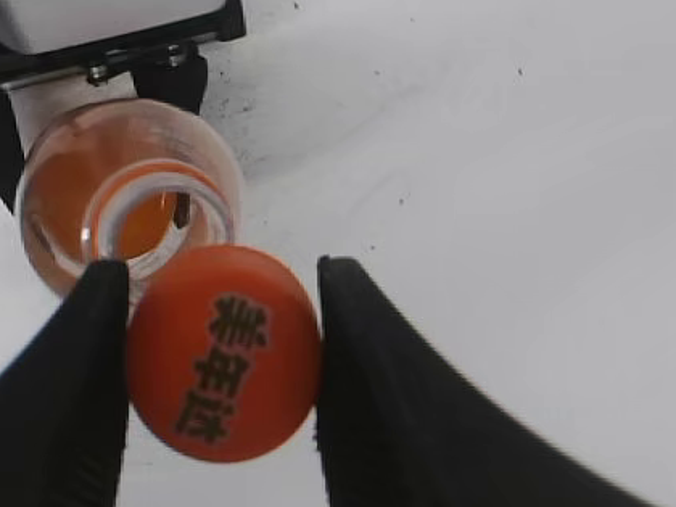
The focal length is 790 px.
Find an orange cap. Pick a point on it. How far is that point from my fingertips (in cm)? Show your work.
Where the fingertips would meet: pixel (226, 323), depth ≈ 12.1 cm
Orange cap: pixel (224, 353), depth ≈ 10.9 cm
Ahead = object depth - fingertip depth = 10.9 - 12.1 = -1.2 cm
Right of the fingertips ≈ 0.0 cm
Down from the fingertips ≈ 0.2 cm
Straight-line distance = √(ahead² + right² + down²) = √((-1.2)² + 0.0² + 0.2²) = 1.2 cm
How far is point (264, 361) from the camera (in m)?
0.11
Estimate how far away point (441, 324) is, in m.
0.42
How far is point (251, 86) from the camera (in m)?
0.39
